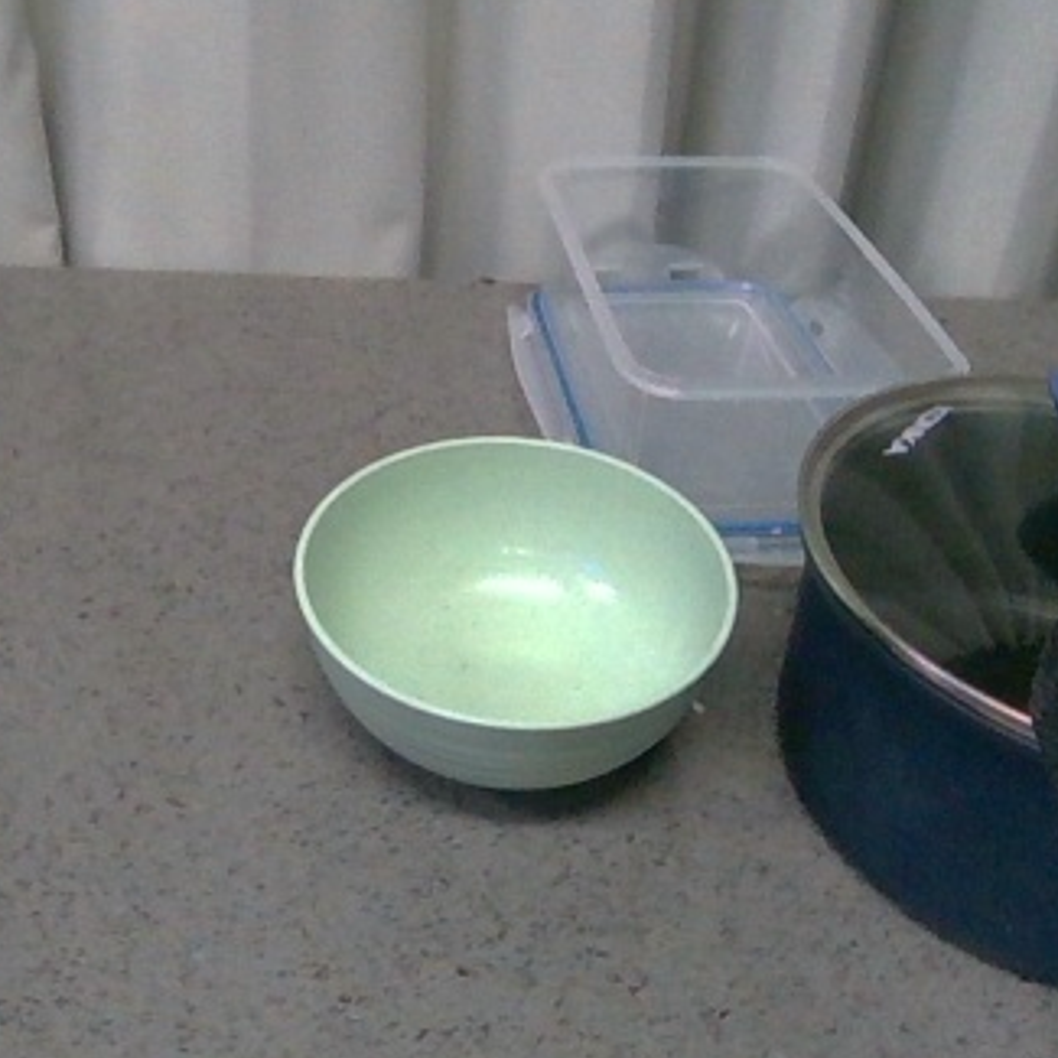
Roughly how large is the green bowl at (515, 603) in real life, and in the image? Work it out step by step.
Actual span ≈ 12.9 cm
Edge pixels: (304, 612), (734, 612)
Apparent span = 734 - 304 = 430 px
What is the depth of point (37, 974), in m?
0.340
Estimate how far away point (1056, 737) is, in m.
0.098
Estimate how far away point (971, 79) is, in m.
0.649
